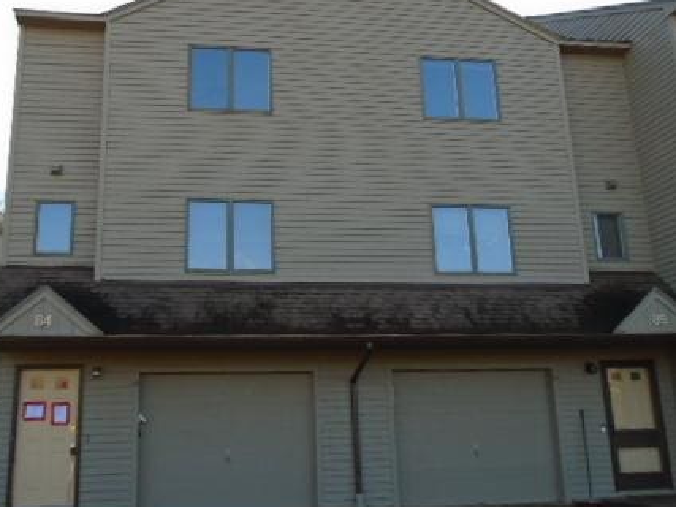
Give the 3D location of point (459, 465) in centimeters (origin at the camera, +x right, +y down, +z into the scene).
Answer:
(203, 354, 1173)

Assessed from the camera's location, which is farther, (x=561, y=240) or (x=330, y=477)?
(x=561, y=240)

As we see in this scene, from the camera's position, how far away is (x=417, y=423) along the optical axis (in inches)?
461

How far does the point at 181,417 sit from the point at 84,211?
3905mm

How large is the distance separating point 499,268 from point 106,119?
7591mm

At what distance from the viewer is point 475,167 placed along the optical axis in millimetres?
12914

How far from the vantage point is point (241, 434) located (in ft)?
36.2

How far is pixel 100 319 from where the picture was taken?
33.1ft

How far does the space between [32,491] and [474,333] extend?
24.0 ft

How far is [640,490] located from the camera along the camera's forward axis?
1226 cm

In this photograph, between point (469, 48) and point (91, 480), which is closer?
point (91, 480)

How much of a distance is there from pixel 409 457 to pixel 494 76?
7397 millimetres

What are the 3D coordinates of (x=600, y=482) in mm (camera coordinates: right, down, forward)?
(4431, 3866, 12057)

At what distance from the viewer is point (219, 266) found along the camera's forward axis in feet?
37.6

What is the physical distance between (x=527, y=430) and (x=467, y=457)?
1.19m

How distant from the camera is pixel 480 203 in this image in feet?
42.0

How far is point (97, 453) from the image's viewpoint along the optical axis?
10.3m

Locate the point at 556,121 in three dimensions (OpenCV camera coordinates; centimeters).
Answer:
(427, -261, 1347)

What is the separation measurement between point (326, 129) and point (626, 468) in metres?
7.92

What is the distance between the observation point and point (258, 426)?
437 inches

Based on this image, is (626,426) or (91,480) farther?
(626,426)
